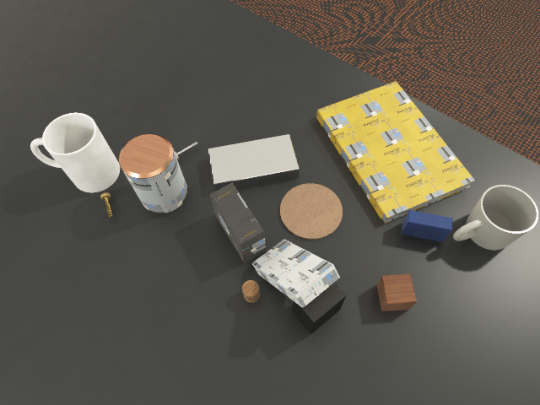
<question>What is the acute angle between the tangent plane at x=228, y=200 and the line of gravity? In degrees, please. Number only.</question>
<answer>90</answer>
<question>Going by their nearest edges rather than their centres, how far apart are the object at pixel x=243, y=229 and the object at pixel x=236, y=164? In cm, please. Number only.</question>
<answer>3</answer>
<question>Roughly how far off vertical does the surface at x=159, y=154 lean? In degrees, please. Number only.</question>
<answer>90</answer>
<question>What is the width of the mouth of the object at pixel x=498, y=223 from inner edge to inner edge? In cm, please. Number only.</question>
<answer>7</answer>
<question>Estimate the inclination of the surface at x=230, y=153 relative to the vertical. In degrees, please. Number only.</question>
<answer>90</answer>
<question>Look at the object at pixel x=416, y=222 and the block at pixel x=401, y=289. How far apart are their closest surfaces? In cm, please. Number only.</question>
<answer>7</answer>
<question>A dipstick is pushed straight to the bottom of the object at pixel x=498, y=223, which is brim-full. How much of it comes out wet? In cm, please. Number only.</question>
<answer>6</answer>
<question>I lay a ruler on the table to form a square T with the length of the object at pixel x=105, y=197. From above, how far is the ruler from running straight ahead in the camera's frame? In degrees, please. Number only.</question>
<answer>68</answer>
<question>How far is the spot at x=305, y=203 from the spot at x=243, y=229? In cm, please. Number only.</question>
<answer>13</answer>
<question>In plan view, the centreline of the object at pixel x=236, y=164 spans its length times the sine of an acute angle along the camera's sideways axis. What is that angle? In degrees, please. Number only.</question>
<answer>81</answer>
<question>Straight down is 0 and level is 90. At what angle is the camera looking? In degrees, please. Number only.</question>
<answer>29</answer>
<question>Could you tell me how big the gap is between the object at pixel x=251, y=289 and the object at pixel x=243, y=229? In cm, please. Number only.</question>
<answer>4</answer>
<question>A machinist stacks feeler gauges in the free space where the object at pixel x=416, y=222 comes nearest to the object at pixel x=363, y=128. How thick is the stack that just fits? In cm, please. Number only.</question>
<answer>1</answer>
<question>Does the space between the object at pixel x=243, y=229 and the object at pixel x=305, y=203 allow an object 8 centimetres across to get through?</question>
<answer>No</answer>
